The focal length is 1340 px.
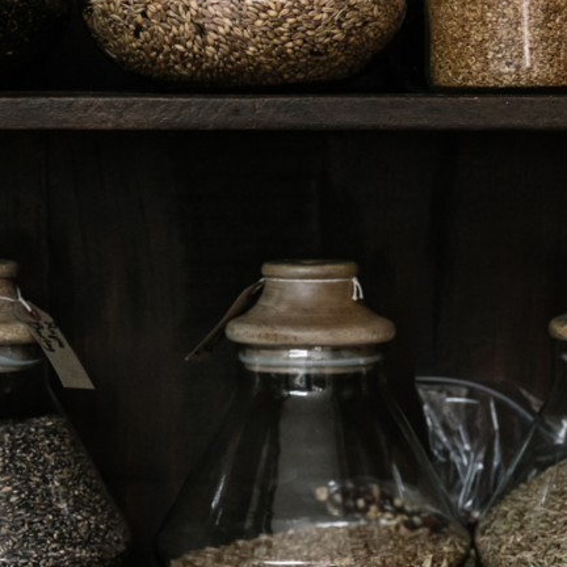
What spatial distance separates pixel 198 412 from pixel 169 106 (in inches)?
14.2

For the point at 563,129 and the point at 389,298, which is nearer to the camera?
the point at 563,129

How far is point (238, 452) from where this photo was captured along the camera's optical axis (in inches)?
40.2

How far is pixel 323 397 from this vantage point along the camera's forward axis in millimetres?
1013

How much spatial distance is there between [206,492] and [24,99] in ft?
1.07

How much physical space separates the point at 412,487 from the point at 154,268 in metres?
0.32

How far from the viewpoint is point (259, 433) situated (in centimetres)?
102

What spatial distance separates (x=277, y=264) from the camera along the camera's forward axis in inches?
40.8

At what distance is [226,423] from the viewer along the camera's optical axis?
105cm

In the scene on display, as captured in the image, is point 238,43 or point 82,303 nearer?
point 238,43

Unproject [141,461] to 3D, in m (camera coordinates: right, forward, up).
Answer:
(-0.13, 1.20, -0.16)

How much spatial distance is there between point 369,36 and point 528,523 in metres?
0.37

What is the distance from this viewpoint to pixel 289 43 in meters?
0.92

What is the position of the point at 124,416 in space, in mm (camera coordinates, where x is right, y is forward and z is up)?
(-141, 1199, -117)

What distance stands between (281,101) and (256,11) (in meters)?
0.06

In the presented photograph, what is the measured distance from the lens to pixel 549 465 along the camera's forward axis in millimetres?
1008

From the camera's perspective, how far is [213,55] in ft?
3.05

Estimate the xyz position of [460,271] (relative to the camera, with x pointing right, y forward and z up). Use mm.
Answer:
(157, 1186, 11)

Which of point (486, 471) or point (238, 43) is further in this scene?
point (486, 471)

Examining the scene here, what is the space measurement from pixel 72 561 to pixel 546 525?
1.14ft

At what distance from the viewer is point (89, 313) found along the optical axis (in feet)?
3.91
